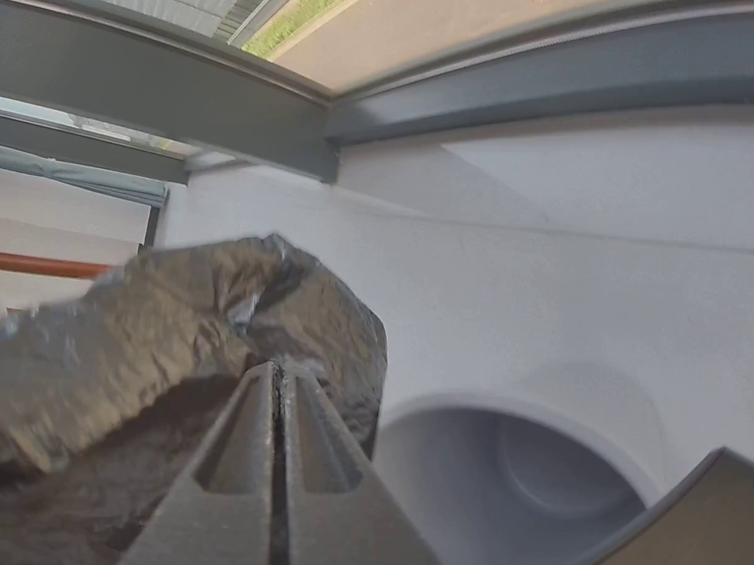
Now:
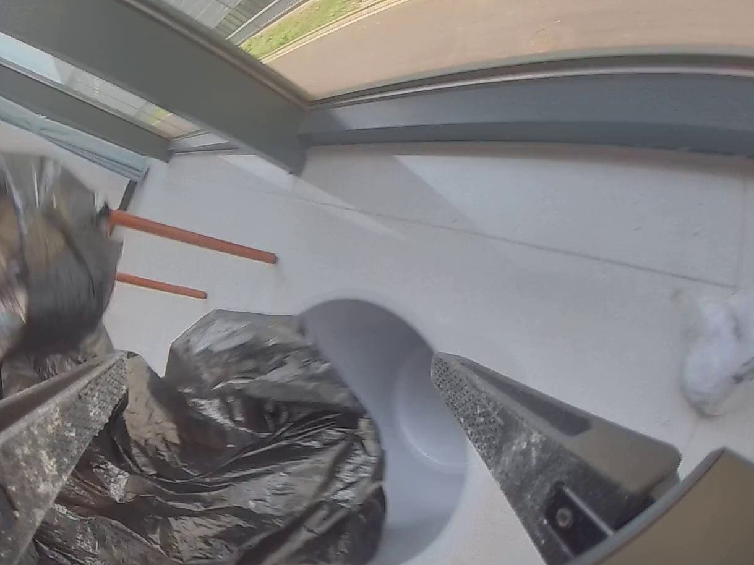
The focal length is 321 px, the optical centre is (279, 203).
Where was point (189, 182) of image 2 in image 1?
[213, 203]
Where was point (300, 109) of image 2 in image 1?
[322, 108]
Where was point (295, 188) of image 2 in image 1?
[333, 198]
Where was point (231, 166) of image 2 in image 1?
[258, 179]
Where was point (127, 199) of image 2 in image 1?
[151, 229]
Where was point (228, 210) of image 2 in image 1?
[260, 230]
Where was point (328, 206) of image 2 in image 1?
[377, 216]
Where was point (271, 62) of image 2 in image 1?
[276, 61]
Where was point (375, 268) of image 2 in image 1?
[452, 287]
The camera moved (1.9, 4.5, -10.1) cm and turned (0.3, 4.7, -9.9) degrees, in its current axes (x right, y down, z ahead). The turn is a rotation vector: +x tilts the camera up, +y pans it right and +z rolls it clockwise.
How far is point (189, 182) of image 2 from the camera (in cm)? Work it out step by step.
Same point in image 1: (213, 203)
Lens distortion: small
With the camera's turn undone = (213, 203) rotated by (-0.3, -4.7, 9.9) degrees = (186, 191)
Parallax in y = 191 - 182 = 9 px, too small to triangulate
Depth ≈ 152.1 cm
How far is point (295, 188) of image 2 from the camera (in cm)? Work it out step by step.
Same point in image 1: (333, 198)
Lens distortion: small
With the camera's turn undone = (333, 198) rotated by (-0.3, -4.7, 9.9) degrees = (306, 207)
Parallax in y = 207 - 188 = 19 px
Pixels from centre = 207 - 203 = 4 px
Depth = (focal length * move down - pixels from centre * move ahead) / parallax = (321 * 4.5 - 4 * (-10.1)) / 19 = (1444.5 - (-40.4)) / 19 = 1484.9 / 19 = 78.2 cm
